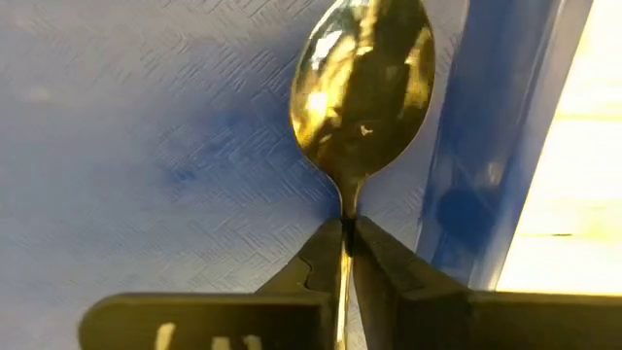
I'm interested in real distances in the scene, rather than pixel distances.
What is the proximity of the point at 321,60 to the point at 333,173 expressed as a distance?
0.031 metres

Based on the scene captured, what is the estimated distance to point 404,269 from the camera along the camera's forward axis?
0.224 feet

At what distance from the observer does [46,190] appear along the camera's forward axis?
3.59 inches

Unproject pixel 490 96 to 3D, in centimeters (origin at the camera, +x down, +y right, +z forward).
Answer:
(-2.2, 4.9, 8.6)

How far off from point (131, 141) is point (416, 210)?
8.8cm

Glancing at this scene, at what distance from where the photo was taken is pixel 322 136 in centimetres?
8.8

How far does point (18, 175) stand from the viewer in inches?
3.48

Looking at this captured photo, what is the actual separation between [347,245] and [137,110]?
7.1 cm

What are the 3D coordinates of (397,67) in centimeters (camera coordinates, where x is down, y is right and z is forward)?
(-2.8, 2.2, 8.2)

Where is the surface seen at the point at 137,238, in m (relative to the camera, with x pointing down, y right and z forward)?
(0.019, -0.056, 0.102)

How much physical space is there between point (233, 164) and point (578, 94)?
105mm

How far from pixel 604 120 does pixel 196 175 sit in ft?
0.417

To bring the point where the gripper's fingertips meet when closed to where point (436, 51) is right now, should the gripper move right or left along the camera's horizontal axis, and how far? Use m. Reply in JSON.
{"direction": "right", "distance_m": 0.022}

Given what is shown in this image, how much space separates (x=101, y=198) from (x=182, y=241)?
27 mm

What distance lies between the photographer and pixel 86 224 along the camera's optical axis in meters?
0.098

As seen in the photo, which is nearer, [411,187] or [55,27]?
[55,27]

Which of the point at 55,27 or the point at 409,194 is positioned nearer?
the point at 55,27

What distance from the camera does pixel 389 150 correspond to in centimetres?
9.0

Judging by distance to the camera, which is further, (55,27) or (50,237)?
(50,237)

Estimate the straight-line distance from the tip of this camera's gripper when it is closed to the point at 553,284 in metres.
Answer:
0.089

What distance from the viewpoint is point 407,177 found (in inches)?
3.85

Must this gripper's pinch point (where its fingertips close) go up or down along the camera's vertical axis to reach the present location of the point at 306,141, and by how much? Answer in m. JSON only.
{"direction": "up", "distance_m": 0.029}

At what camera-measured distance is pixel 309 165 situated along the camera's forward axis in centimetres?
10.0

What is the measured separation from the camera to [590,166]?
10.4 cm

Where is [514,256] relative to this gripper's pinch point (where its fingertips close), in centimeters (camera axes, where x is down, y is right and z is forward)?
(1.0, 6.4, 0.6)
